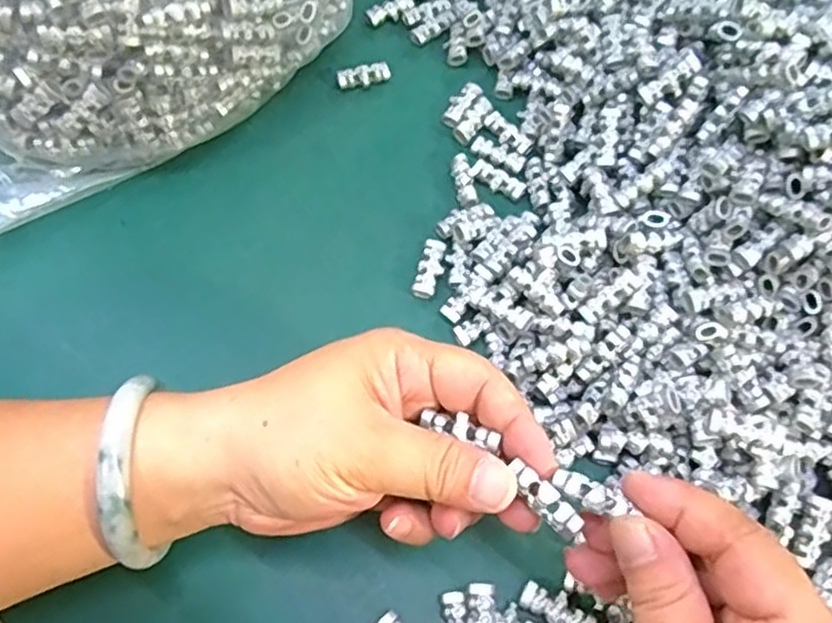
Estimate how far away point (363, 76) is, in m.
0.396
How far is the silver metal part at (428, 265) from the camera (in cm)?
34.2
